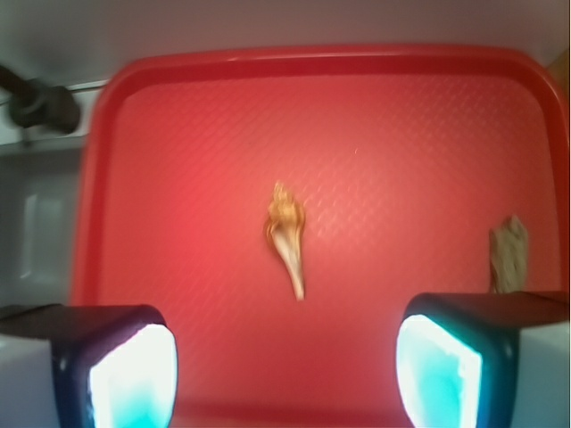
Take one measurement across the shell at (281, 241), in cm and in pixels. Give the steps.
Actual span ≈ 2.5 cm
Edges: (269, 241), (301, 241)
Span in pixels = 301 - 269 = 32 px
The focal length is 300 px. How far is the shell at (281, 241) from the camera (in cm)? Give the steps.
Depth = focal length · actual span / span in pixels = 300 · 2.5 / 32 = 23.4 cm
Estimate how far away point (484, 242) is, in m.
0.226
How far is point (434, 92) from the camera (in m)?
0.241
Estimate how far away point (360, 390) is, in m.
0.221
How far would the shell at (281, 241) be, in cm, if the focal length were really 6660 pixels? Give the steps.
Depth = focal length · actual span / span in pixels = 6660 · 2.5 / 32 = 520.3 cm
